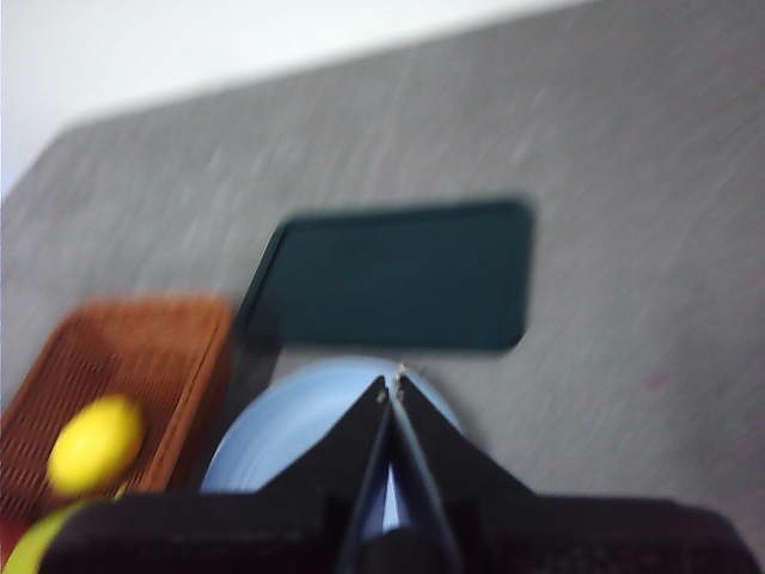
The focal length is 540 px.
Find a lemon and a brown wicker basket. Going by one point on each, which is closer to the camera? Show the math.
Lemon: at (97, 445), depth ≈ 42.5 cm
Brown wicker basket: at (158, 349), depth ≈ 50.0 cm
Comparison: 42.5 < 50.0
Closer to the camera: lemon
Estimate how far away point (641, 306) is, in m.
0.38
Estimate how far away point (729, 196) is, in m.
0.41
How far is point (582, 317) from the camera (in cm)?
39.4
